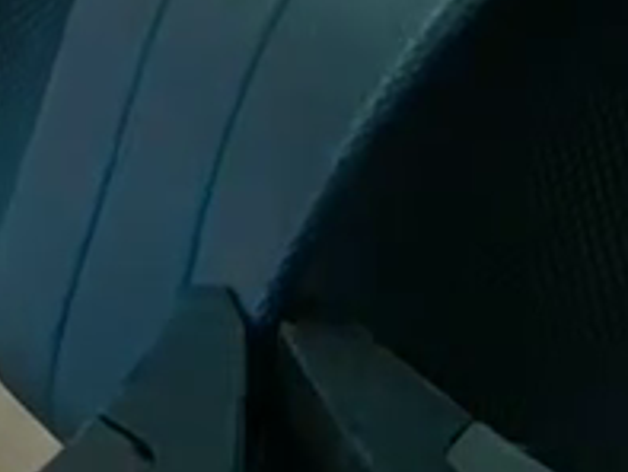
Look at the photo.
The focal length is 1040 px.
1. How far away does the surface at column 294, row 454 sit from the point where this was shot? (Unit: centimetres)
8.6 centimetres
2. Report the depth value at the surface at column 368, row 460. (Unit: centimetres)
7.1 centimetres
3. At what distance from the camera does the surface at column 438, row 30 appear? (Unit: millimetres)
101 millimetres
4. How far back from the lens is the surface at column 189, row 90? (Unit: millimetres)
113 millimetres
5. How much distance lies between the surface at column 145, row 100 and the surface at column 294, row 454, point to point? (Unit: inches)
1.9 inches
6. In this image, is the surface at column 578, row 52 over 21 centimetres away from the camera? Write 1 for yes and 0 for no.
0
